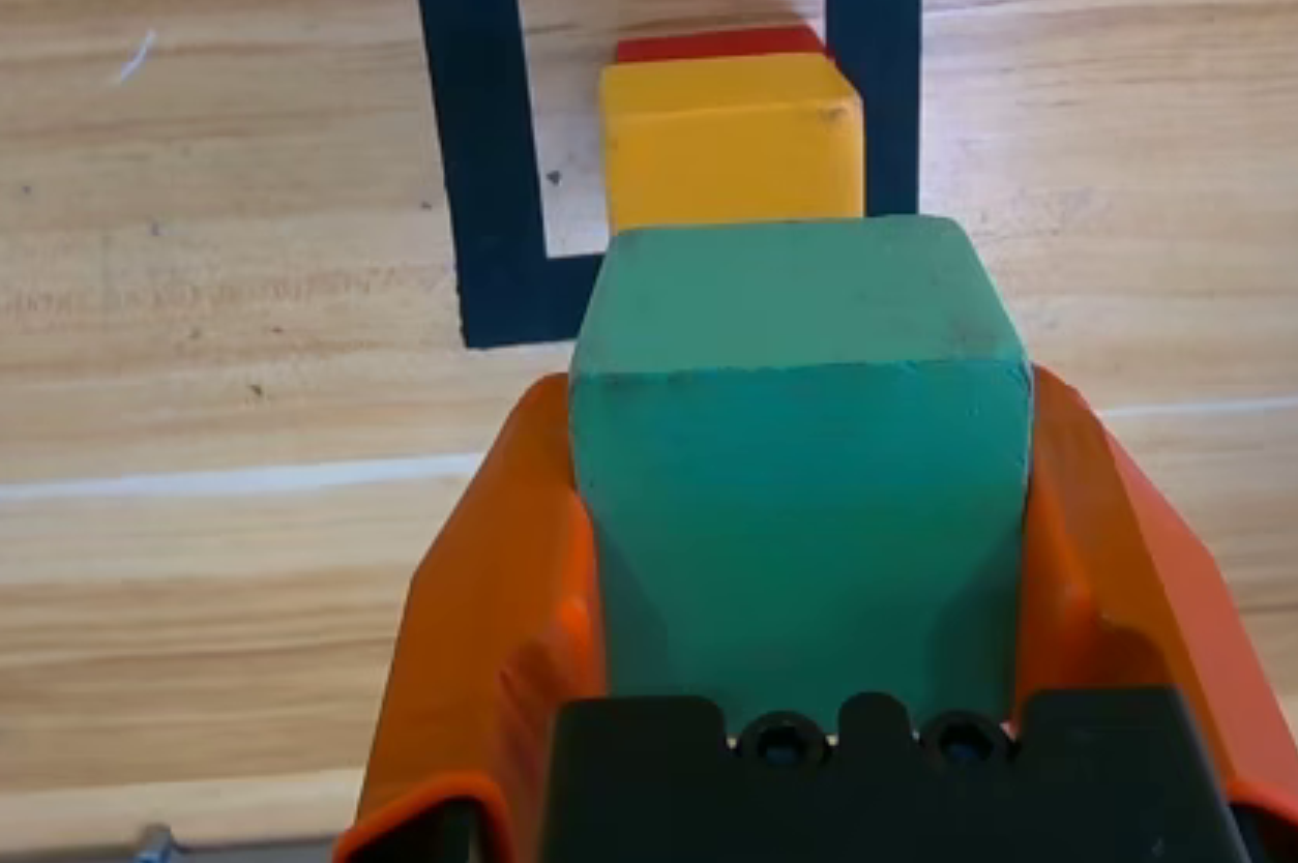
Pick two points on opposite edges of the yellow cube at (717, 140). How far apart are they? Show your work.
True size ≈ 3.8 cm
Edges: (603, 148), (860, 132)
Apparent size = √((860 - 603)² + (148 - 132)²) = 257 px
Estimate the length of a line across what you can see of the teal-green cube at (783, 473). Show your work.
True size ≈ 4.2 cm
Edges: (580, 480), (1027, 466)
Apparent size = √((1027 - 580)² + (480 - 466)²) = 447 px
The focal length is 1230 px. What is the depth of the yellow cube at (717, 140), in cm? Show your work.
Depth = focal length × true size / apparent size = 1230 × 3.8 / 257 = 18.2 cm
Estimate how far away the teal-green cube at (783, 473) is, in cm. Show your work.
Depth = focal length × true size / apparent size = 1230 × 4.2 / 447 = 11.6 cm
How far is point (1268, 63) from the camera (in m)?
0.259
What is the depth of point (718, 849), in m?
0.071
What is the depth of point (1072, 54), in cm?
25.6
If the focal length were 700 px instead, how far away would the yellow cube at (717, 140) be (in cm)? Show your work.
Depth = focal length × true size / apparent size = 700 × 3.8 / 257 = 10.4 cm
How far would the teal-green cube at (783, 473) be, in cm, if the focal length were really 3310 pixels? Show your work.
Depth = focal length × true size / apparent size = 3310 × 4.2 / 447 = 31.1 cm
